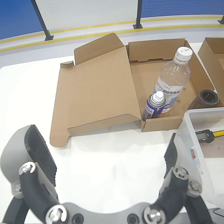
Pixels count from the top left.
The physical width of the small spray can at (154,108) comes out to 4 centimetres.
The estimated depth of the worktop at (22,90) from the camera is 50 centimetres.
